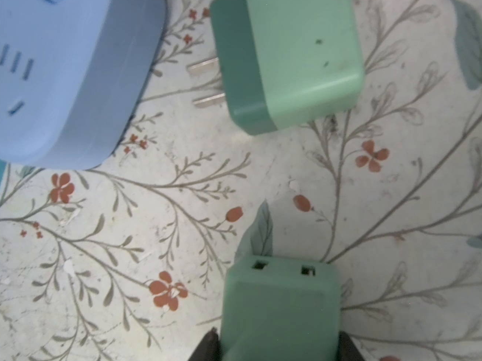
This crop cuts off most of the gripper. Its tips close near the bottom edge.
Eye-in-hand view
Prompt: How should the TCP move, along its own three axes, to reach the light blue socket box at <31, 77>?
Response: left by 9.0 cm, then up by 8.5 cm, then forward by 4.2 cm

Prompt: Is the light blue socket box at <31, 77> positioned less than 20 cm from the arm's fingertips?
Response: yes

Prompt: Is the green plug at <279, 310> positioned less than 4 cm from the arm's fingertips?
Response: yes

